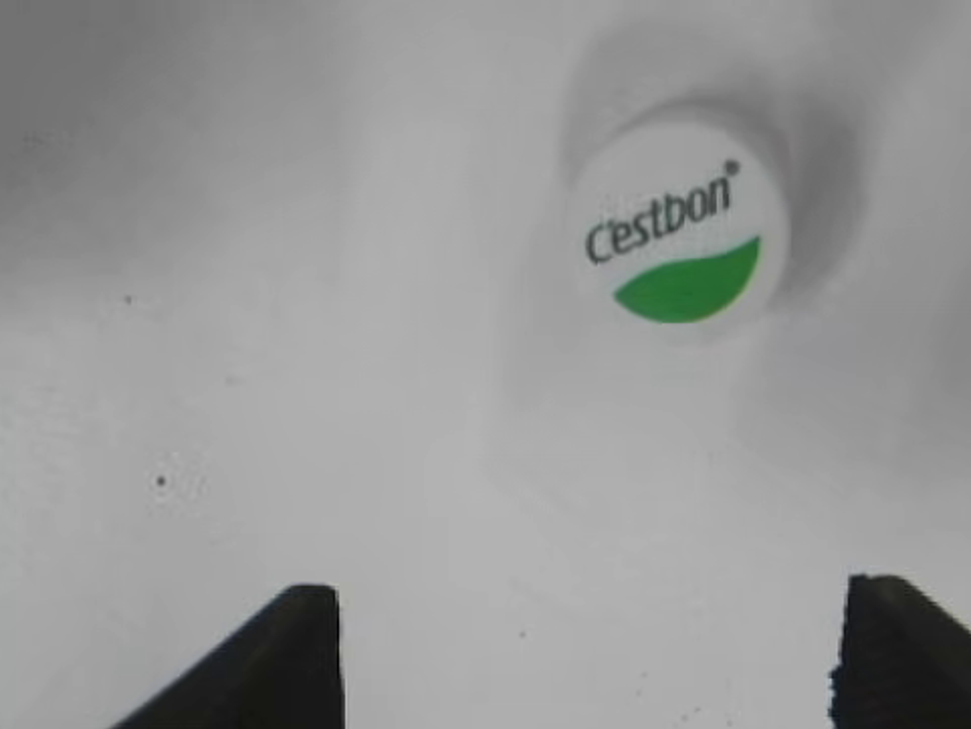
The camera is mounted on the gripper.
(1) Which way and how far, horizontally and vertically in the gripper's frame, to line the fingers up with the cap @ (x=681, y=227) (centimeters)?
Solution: 1 right, then 5 up
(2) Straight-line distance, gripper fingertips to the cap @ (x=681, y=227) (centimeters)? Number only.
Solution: 6
